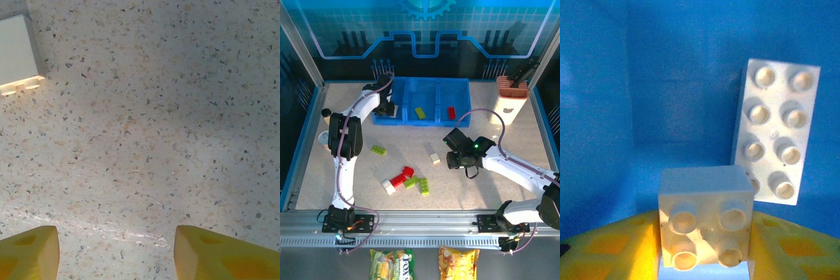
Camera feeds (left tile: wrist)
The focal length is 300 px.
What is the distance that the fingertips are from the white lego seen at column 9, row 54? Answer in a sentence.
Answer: The gap from the gripper tips to the white lego seen at column 9, row 54 is around 134 millimetres.
